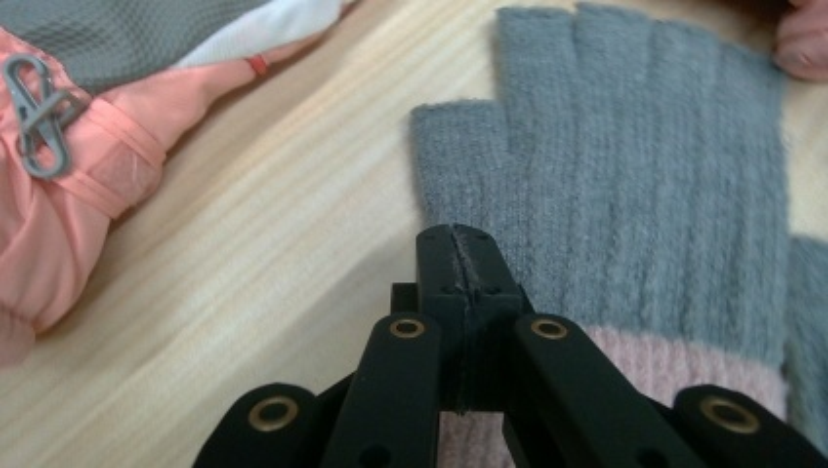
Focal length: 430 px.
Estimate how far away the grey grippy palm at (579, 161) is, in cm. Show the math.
True span ~ 11.7 cm
Edges: (413, 126), (785, 206)
Span in pixels = sqrt((785 - 413)**2 + (206 - 126)**2) = 381 px
Distance from the camera = focal length * true span / span in pixels = 430 * 11.7 / 381 = 13.2 cm
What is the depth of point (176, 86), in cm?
10.7
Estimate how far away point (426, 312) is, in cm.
7.6
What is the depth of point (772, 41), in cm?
14.5
